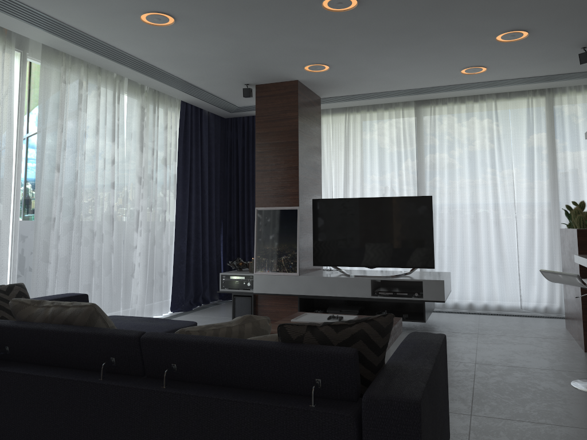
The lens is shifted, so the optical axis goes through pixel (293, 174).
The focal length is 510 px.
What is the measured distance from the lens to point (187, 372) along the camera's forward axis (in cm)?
182

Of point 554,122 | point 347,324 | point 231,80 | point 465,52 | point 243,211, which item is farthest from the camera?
point 243,211

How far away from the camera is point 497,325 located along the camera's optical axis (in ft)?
16.6

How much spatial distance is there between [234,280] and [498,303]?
10.0 ft

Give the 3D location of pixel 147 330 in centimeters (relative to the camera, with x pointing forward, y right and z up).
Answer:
(340, -98, -105)

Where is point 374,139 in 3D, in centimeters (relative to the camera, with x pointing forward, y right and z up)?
(660, 106, 46)

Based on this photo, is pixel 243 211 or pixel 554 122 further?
pixel 243 211

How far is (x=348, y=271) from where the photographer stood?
5612 millimetres

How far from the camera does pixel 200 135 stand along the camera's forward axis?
6.69 metres

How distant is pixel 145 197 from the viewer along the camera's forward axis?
5.59 m

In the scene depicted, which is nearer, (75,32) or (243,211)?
(75,32)

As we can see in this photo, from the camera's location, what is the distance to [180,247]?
6.12m

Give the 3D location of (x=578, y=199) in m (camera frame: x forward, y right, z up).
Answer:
(5.61, 3.16, -0.27)

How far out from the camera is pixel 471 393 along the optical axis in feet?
9.94

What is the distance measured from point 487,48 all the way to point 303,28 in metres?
1.71

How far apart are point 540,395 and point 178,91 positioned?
15.0ft

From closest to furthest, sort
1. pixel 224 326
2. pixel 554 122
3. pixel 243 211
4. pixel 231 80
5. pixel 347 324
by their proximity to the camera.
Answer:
pixel 347 324
pixel 224 326
pixel 231 80
pixel 554 122
pixel 243 211

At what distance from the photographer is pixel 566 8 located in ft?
12.0

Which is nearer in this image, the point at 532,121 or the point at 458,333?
the point at 458,333

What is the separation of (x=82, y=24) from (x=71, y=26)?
4.2 inches

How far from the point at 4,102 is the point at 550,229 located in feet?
18.4

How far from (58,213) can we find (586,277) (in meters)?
4.43

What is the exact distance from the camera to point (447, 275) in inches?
199
